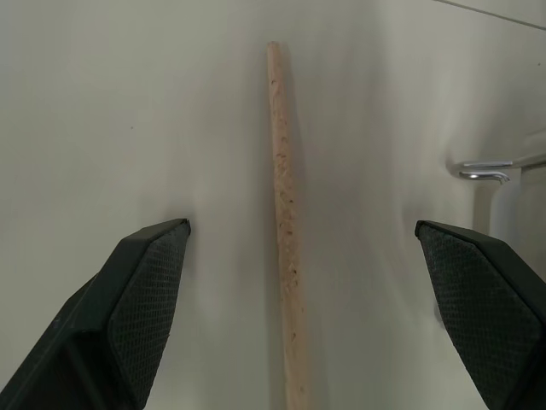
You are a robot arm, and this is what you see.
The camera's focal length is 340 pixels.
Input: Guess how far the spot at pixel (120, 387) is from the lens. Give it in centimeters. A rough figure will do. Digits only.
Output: 6
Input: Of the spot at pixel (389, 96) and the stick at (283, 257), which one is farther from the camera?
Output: spot at pixel (389, 96)
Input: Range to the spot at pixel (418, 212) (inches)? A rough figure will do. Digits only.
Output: 5
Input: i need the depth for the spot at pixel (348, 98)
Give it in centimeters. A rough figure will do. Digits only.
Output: 12
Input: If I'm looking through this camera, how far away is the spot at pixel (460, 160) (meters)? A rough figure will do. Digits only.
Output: 0.12
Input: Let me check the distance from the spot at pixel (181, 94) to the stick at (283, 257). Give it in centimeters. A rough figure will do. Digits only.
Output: 6
